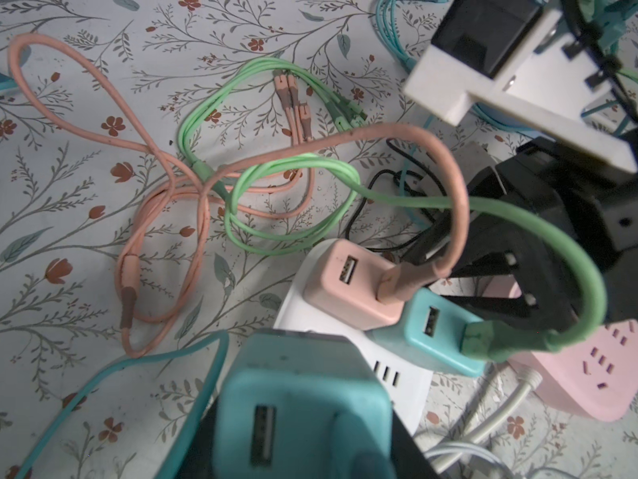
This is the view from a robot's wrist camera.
(1) How much distance separates the camera from point (109, 255)?
Solution: 6.7 in
(2) How much distance separates the camera from point (369, 101)?
Solution: 10.4 in
(3) How much distance separates the camera from point (186, 452)?
Solution: 2.4 in
(4) How much distance separates the camera from point (255, 64)?
Solution: 9.5 in
(5) How much distance separates the camera from point (386, 64)?
Solution: 11.2 in
(6) How much distance separates the camera from point (280, 281)?
Solution: 7.5 in
